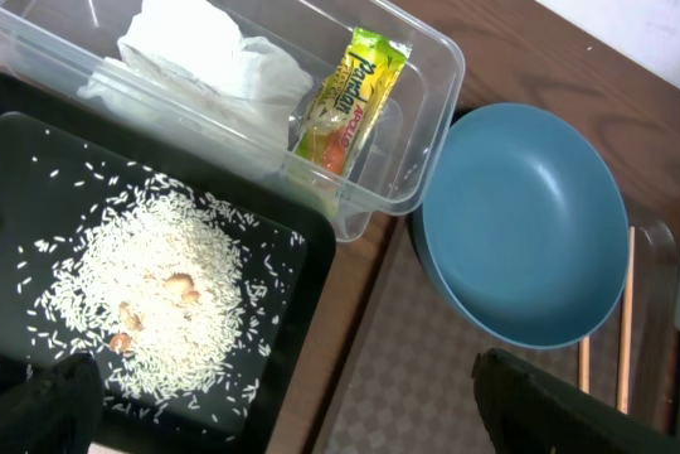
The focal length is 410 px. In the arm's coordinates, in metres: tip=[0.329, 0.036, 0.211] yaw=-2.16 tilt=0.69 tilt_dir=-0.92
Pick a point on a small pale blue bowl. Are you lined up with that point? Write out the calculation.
Small pale blue bowl: at (521, 226)
Spot straight below the gripper: (205, 328)
Error right in the picture ≈ 0.287 m
Error up in the picture ≈ 0.091 m
Picture right, in the arm's axes = (cos(yaw), sin(yaw)) = (cos(-2.16), sin(-2.16)) = (-0.556, -0.831)
Picture up, in the arm's axes = (-sin(yaw), cos(yaw)) = (0.831, -0.556)
Move = error right * picture right + error up * picture up = 0.287 * (-0.556, -0.831) + 0.091 * (0.831, -0.556) = (-0.084, -0.289) m
Goal = tip + move = (0.329, 0.036) + (-0.084, -0.289) = (0.245, -0.253) m
Distance to move = sqrt((-0.084)^2 + (-0.289)^2) = 0.301 m
Lined up (within 0.02 m)? 0.301 >= 0.02, so no
